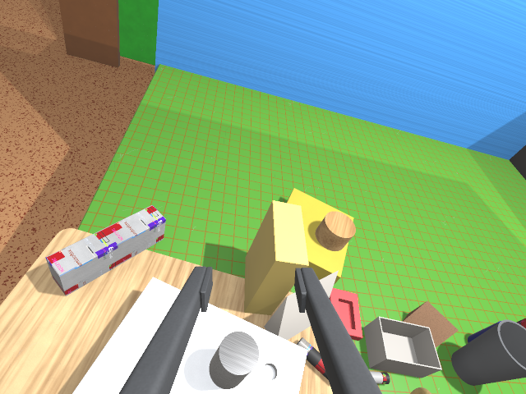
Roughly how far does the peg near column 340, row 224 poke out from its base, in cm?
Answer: 3.8 centimeters.
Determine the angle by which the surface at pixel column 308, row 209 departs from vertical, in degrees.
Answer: 90 deg.
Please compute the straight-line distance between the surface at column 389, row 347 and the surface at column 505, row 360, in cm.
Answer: 14.1 centimeters.
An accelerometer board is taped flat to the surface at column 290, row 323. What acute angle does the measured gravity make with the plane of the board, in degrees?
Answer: 18 deg.
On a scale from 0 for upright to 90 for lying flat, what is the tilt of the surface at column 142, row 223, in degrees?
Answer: 90 deg.
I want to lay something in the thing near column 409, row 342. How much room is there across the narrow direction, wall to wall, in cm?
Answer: 5.4 centimeters.
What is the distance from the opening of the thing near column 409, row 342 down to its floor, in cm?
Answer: 4.1 centimeters.
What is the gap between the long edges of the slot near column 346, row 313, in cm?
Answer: 2.4 centimeters.
